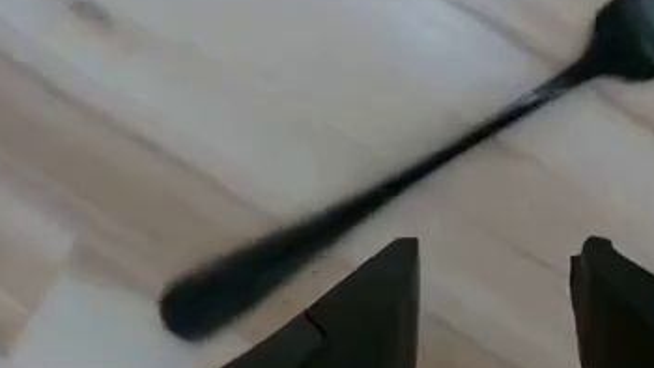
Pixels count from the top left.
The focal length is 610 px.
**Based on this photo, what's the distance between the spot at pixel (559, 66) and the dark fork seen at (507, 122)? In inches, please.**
0.9in

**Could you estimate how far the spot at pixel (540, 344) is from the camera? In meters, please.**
0.174m

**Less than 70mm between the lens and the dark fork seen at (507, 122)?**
No

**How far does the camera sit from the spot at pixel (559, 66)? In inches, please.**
6.5in

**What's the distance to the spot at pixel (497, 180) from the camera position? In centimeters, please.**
17.2cm

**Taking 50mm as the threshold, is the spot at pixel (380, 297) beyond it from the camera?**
Yes

